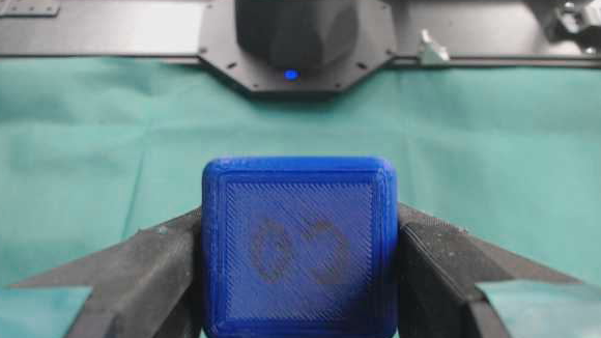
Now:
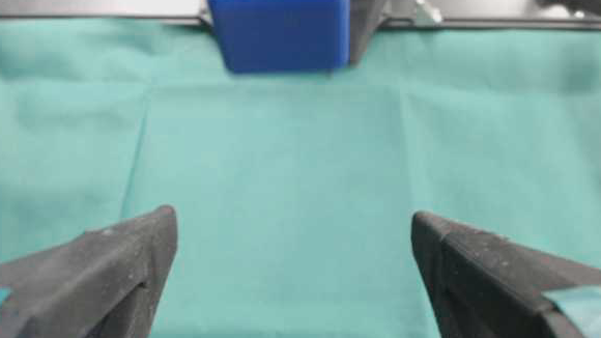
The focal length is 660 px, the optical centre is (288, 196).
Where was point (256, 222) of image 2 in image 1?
hidden
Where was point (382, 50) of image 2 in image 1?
[388, 89]
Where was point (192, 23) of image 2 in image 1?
[191, 62]
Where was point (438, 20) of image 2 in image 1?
[446, 58]
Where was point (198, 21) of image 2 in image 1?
[197, 60]
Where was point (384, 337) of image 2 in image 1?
out of view
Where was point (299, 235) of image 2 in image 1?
hidden
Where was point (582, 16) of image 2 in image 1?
[594, 53]
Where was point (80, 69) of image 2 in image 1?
[75, 111]
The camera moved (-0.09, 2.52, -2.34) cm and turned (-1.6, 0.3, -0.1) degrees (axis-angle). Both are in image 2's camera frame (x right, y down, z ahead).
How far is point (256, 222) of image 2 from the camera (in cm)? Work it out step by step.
Match in image 1: hidden, so can't triangulate
Estimated depth ≈ 52.6 cm
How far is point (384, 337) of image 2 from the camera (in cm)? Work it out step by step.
Match in image 1: out of view, so can't triangulate
Estimated depth ≈ 46.5 cm
